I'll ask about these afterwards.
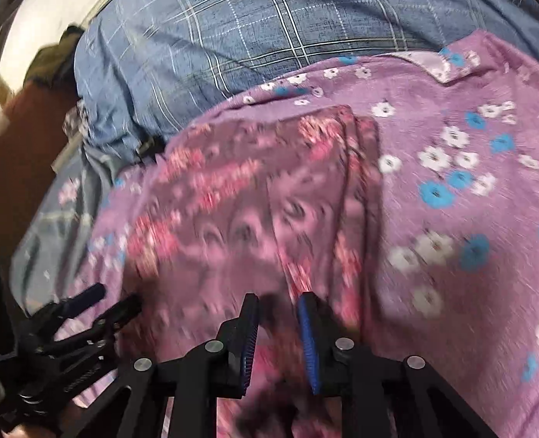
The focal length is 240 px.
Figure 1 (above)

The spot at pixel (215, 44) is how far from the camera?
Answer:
About 0.322m.
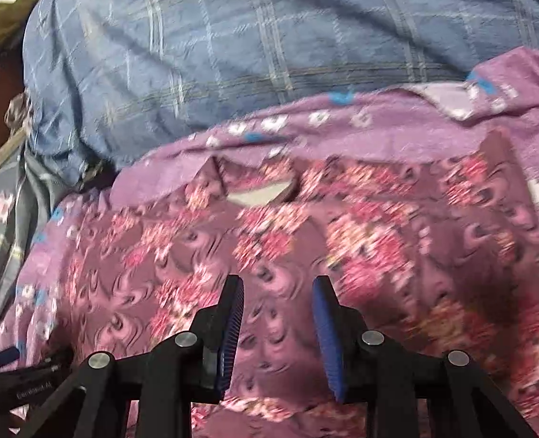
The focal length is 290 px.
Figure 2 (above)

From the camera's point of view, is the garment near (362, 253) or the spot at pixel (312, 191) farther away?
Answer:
The spot at pixel (312, 191), it's more distant.
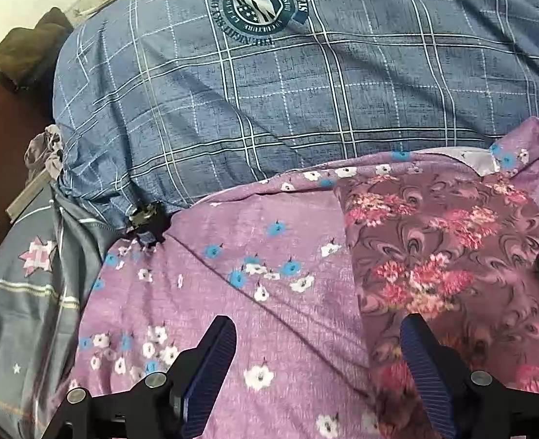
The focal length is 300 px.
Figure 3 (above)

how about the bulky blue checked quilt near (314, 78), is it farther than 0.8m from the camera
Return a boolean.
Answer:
False
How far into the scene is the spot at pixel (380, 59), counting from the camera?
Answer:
Roughly 0.359m from the viewpoint.
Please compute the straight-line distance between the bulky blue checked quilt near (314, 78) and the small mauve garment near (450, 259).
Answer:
I get 0.312m.
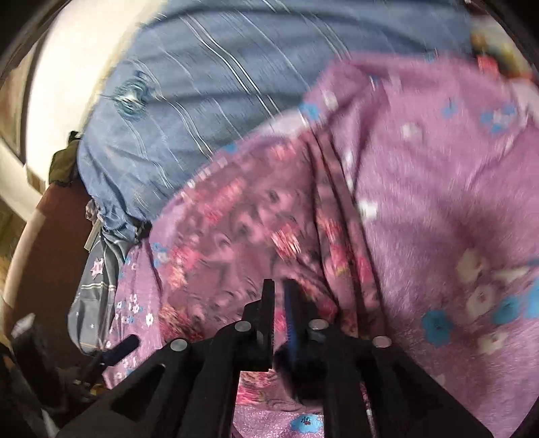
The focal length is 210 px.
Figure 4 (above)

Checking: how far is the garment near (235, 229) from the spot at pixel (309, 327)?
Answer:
About 0.115m.
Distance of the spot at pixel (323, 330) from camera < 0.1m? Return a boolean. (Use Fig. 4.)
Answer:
True
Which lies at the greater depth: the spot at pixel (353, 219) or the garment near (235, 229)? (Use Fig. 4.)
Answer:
Farther: the garment near (235, 229)
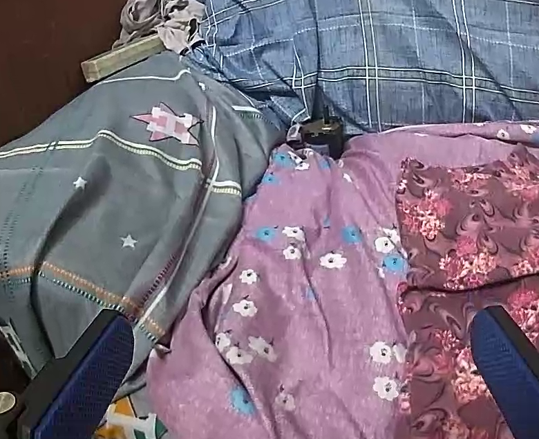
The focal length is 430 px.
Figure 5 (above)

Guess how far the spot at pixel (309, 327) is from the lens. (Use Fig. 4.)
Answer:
0.080m from the camera.
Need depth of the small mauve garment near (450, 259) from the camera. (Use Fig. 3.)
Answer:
It's roughly 0.231m from the lens.
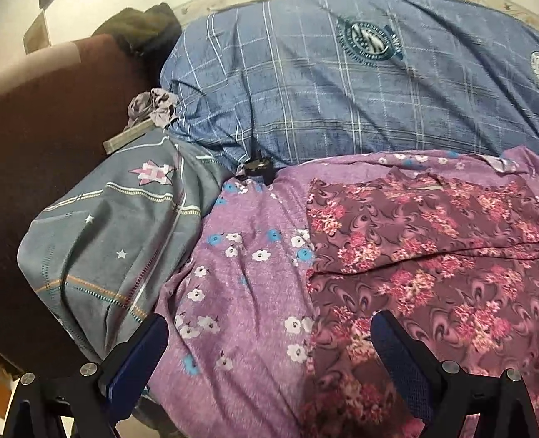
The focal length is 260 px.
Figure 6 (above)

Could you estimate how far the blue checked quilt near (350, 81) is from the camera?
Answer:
Maybe 0.500m.
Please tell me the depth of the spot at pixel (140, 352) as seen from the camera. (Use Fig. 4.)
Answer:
0.244m.
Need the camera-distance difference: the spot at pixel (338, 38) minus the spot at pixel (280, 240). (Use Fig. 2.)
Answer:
The spot at pixel (338, 38) is 0.072m farther back.
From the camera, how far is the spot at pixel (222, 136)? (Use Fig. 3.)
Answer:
Roughly 0.459m.
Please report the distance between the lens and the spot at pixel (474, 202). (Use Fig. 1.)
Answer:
Maybe 0.108m.
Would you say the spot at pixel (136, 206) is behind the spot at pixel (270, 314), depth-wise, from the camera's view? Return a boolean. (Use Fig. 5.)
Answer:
True
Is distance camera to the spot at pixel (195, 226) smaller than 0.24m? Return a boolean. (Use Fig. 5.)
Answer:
False
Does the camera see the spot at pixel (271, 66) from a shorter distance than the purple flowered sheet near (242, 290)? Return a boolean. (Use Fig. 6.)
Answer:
False
